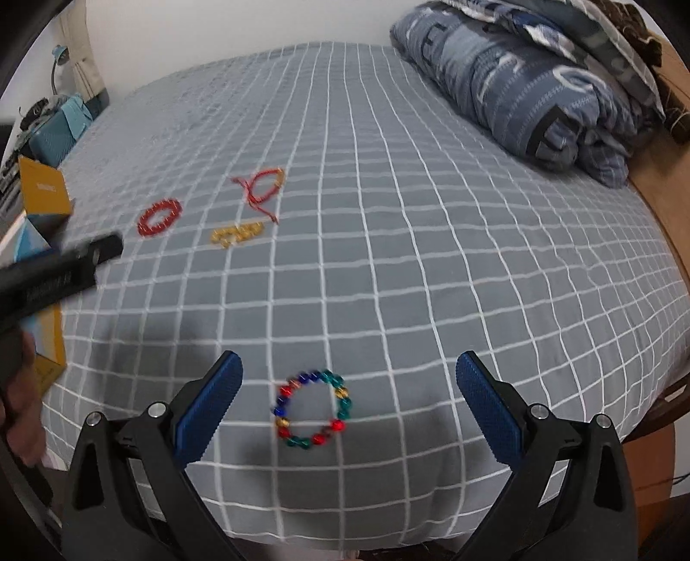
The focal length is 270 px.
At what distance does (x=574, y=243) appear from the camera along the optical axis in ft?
0.900

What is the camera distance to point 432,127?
0.459 m

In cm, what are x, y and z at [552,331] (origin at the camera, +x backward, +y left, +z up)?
(-21.4, -20.7, -5.2)

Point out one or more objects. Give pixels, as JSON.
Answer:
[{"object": "multicoloured bead bracelet", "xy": [313, 410]}]

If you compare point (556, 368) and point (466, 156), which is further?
point (466, 156)

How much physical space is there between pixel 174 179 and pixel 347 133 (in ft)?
1.040

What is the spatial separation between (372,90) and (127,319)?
0.723 meters

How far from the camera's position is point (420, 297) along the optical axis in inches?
9.58

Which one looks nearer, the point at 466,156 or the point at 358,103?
the point at 466,156

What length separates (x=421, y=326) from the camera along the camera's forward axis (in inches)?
9.02

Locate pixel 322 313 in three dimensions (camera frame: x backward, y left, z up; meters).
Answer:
(-0.234, 0.026, -0.029)

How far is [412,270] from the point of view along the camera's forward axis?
258 mm

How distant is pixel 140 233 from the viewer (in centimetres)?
27.8

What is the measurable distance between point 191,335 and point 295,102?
580mm

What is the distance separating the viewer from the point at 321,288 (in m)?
0.247

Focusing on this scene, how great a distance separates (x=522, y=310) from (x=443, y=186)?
190 mm

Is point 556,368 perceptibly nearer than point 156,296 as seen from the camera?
Yes

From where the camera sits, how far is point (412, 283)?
9.88 inches
